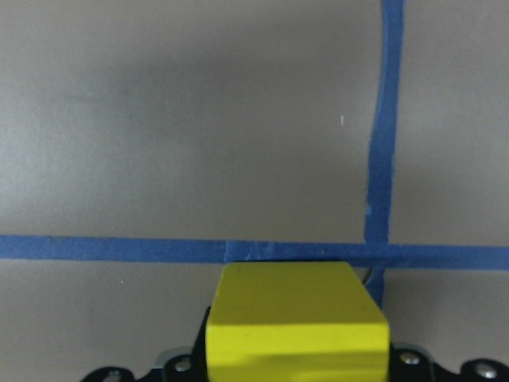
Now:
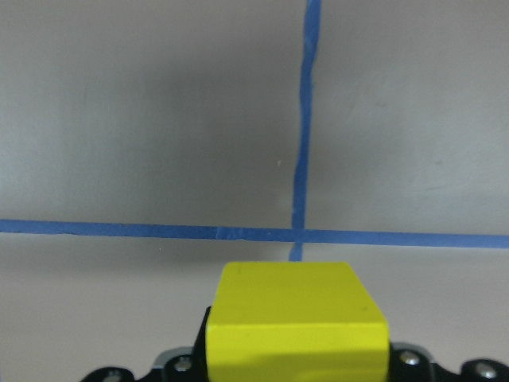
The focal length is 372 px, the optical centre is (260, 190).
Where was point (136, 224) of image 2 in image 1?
[77, 238]
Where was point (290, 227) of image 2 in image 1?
[362, 241]
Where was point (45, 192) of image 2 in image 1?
out of view
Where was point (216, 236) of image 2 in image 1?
[225, 258]
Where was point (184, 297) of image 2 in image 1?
hidden
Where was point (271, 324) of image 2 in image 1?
moved
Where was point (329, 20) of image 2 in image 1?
out of view
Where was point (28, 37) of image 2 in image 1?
out of view
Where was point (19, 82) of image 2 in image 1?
out of view
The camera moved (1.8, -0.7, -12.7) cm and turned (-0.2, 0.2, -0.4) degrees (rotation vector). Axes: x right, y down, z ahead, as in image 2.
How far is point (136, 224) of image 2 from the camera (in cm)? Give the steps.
Match in image 1: (77, 238)
Lens distortion: small
Without the rotation = (77, 238) rotated by (0.2, -0.2, 0.4) degrees = (75, 235)
Shift in x = 75 - 136 = -61 px
Pixels from centre = 75 - 260 = -185 px
Depth = (focal length · move right - pixels from centre · move ahead) / shift = (372 · 1.8 - (-185) · (-12.7)) / (-61) = (669.6 - 2349.5) / (-61) = -1679.9 / (-61) = 27.5 cm
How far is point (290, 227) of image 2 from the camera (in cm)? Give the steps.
Match in image 1: (362, 241)
Lens distortion: small
Without the rotation = (362, 241) rotated by (0.2, -0.2, 0.4) degrees = (360, 240)
Shift in x = 360 - 290 = 70 px
Pixels from centre = 360 - 260 = 100 px
Depth = (focal length · move right - pixels from centre · move ahead) / shift = (372 · 1.8 - 100 · (-12.7)) / 70 = (669.6 - (-1270)) / 70 = 1939.6 / 70 = 27.7 cm
